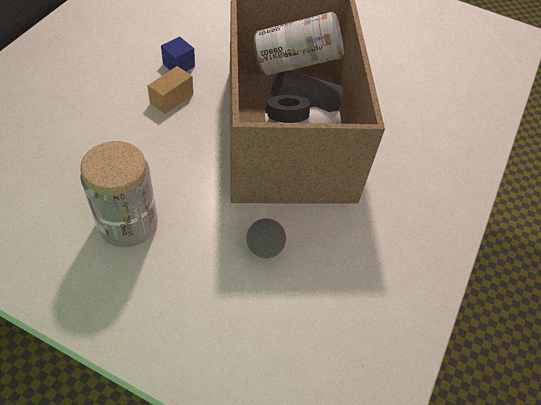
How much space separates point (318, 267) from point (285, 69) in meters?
0.296

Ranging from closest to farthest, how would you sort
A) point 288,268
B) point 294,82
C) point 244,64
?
1. point 288,268
2. point 294,82
3. point 244,64

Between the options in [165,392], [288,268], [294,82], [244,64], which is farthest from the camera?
[244,64]

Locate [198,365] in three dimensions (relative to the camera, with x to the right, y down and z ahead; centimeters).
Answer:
(-9.1, 20.6, 68.4)

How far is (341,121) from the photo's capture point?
93.2cm

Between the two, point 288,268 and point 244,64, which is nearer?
point 288,268

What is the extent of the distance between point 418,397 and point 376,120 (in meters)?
0.361

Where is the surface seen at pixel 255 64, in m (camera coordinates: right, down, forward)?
(-0.026, -0.251, 0.984)

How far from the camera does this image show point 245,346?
0.703 meters

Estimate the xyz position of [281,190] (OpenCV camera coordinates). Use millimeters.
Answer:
(17, -19, 811)

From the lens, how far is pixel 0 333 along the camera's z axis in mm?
1332

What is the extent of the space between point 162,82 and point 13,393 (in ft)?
2.748

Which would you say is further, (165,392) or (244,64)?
(244,64)

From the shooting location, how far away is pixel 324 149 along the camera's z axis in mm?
740

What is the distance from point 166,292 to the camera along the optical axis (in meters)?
0.738

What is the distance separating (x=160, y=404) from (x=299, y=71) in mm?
628

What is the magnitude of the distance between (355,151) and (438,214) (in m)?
0.200

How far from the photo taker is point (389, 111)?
97.6cm

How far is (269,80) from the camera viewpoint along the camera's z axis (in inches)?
39.19

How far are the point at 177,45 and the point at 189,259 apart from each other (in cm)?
42.0

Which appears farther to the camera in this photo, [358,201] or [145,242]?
[358,201]

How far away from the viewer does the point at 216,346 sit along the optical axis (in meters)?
0.700

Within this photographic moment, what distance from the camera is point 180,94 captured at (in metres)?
0.932
